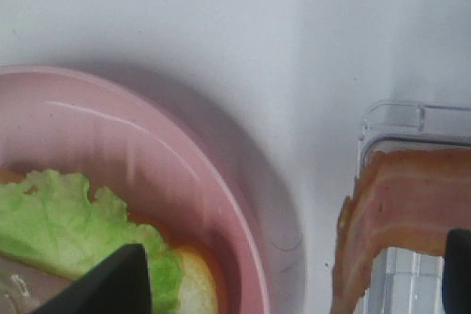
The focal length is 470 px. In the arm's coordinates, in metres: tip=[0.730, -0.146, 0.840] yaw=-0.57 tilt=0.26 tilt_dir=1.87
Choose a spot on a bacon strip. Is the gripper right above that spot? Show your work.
Bacon strip: pixel (413, 194)
Spot straight below the gripper: (325, 175)
Offset right in the image ~ 0.039 m
Offset up in the image ~ -0.003 m
Image right, in the arm's axes = (cos(yaw), sin(yaw)) = (cos(-0.57), sin(-0.57)) = (0.842, -0.540)
Image up, in the arm's axes = (-sin(yaw), cos(yaw)) = (0.540, 0.842)
Move = offset right * image right + offset up * image up = 0.039 * (0.842, -0.540) + (-0.003) * (0.540, 0.842) = (0.031, -0.024) m
Target = tip + move = (0.730, -0.146) + (0.031, -0.024) = (0.761, -0.170) m
Length of the move = sqrt(0.031**2 + (-0.024)**2) = 0.039 m
Lined up (within 0.02 m)? 0.039 >= 0.02, so no
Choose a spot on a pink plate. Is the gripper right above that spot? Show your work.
Pink plate: pixel (64, 119)
Spot straight below the gripper: (325, 175)
Offset right in the image ~ -0.124 m
Offset up in the image ~ 0.023 m
Image right, in the arm's axes = (cos(yaw), sin(yaw)) = (cos(-0.57), sin(-0.57)) = (0.842, -0.540)
Image up, in the arm's axes = (-sin(yaw), cos(yaw)) = (0.540, 0.842)
Move = offset right * image right + offset up * image up = -0.124 * (0.842, -0.540) + 0.023 * (0.540, 0.842) = (-0.092, 0.086) m
Target = tip + move = (0.730, -0.146) + (-0.092, 0.086) = (0.638, -0.060) m
Length of the move = sqrt((-0.092)**2 + 0.086**2) = 0.126 m
Lined up (within 0.02 m)? 0.126 >= 0.02, so no
